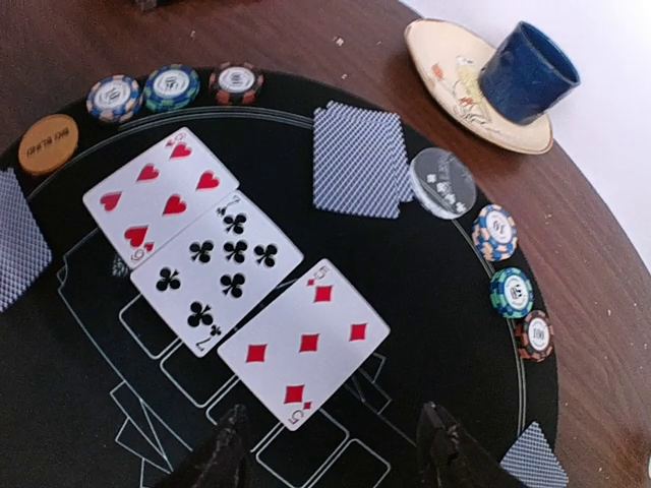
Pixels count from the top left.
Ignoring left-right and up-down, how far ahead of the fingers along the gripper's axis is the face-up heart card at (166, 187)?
Roughly 0.128 meters.
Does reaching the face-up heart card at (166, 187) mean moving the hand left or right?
Left.
